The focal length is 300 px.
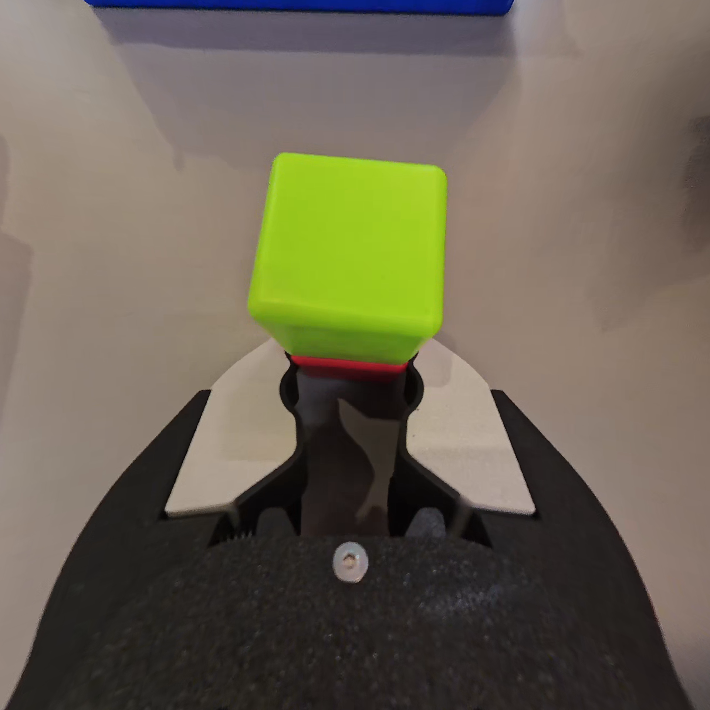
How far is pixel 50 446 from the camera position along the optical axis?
13.4cm

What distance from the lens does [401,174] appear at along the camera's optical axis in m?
0.067

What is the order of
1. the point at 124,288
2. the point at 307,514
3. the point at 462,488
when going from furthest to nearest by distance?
the point at 124,288
the point at 307,514
the point at 462,488

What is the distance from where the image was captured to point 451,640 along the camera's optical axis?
1.61 inches

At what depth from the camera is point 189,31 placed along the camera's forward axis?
0.604ft

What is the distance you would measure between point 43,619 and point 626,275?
0.760 ft

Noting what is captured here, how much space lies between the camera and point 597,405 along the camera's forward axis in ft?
0.460

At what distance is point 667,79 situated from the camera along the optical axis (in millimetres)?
180

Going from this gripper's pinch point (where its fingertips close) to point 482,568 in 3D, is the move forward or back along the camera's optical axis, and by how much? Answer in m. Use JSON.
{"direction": "back", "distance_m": 0.095}

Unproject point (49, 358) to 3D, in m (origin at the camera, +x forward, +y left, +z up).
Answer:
(0.142, 0.146, -0.002)

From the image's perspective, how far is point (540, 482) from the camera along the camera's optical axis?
6.5 cm

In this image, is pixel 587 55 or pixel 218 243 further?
pixel 587 55

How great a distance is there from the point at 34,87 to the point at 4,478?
0.218 m

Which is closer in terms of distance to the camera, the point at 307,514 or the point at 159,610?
the point at 159,610

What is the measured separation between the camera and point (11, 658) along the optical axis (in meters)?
0.117

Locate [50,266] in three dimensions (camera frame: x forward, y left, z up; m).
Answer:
(0.152, 0.155, 0.045)

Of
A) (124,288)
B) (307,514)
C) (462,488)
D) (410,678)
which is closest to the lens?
(410,678)

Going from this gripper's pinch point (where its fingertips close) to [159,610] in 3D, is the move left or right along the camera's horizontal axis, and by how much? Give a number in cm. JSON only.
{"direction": "left", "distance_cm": 2.7}

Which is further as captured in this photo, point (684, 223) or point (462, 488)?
point (684, 223)

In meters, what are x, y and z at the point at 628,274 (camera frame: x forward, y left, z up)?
(0.154, -0.141, 0.042)

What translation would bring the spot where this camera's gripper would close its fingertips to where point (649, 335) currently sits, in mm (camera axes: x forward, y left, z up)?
(4, -147, 0)

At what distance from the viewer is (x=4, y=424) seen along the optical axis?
5.35 inches

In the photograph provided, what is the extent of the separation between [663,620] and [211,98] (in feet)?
1.108

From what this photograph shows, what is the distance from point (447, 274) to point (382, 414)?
79 millimetres

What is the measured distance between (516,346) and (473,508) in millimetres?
107

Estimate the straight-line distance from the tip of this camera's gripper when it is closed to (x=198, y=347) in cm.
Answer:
7.5

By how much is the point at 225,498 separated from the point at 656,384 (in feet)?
0.622
